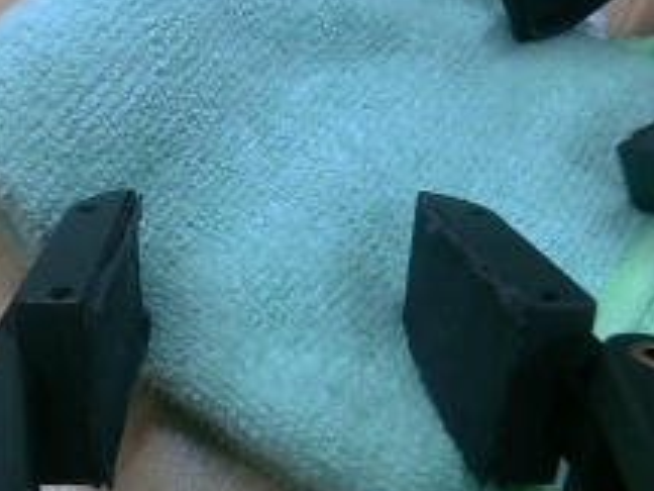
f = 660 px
point <634, 98>/point <558, 274> closer to camera - Point <558, 274>
viewer distance to point <501, 353> - 74 mm
point <501, 353> to point <62, 383> straight line - 48 mm
Distance (point <558, 274>, point <19, 159>) - 73 mm
line length point <634, 98> to point <68, 301> - 126 mm
point <640, 43> vs point <19, 159> nearer - Point <19, 159>
